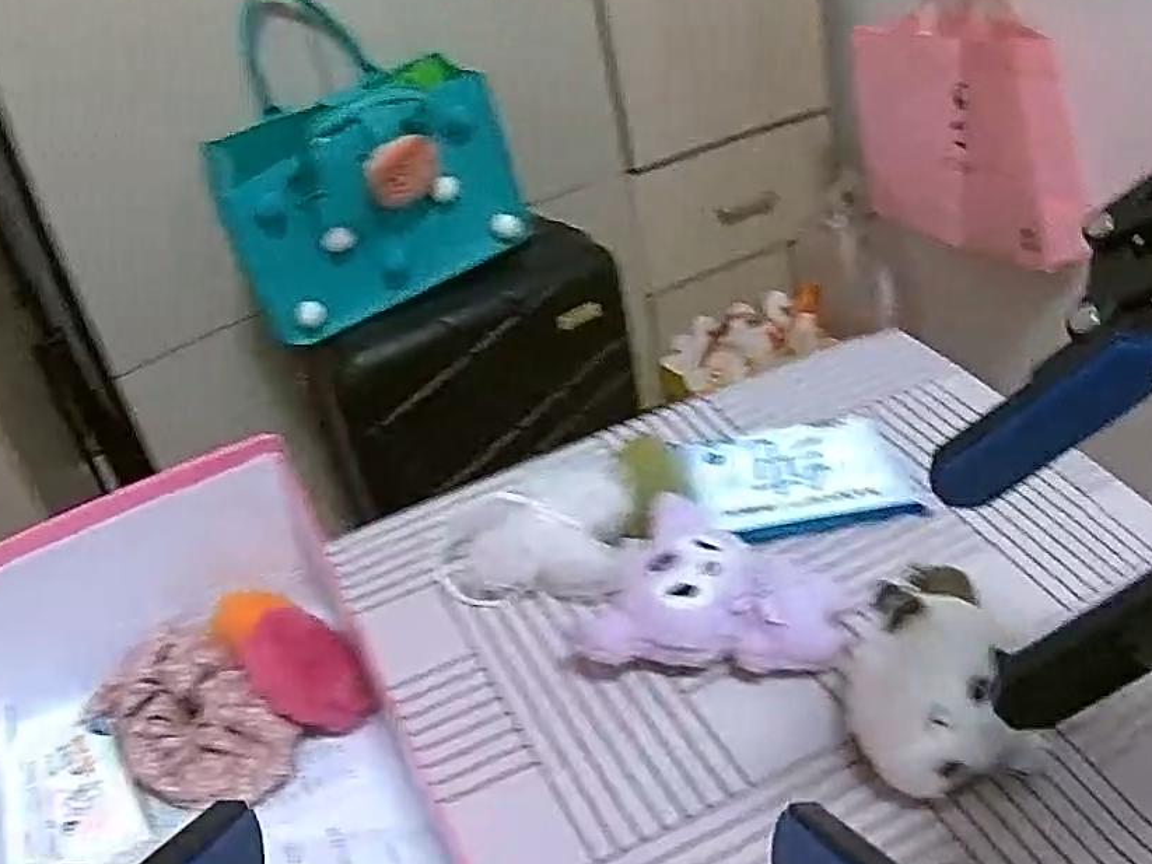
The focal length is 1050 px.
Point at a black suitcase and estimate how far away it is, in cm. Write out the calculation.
Pixel: (499, 366)
Opposite edges: (323, 426), (622, 303)
Size in the image = √((622 - 323)² + (426 - 303)²) = 323 px
Actual size ≈ 35.4 cm
Depth = focal length · actual size / size in the image = 1050 · 35.4 / 323 = 115.1 cm
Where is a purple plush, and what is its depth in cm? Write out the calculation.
Pixel: (701, 600)
Opposite edges: (626, 573), (796, 671)
Size in the image = √((796 - 626)² + (671 - 573)²) = 196 px
Actual size ≈ 8.9 cm
Depth = focal length · actual size / size in the image = 1050 · 8.9 / 196 = 47.7 cm
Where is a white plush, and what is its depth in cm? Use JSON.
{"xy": [918, 675], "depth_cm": 36.0}
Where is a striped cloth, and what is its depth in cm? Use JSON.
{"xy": [608, 808], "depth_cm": 42.4}
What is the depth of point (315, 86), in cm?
106.1
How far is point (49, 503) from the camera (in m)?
1.341
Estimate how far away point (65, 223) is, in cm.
102.1
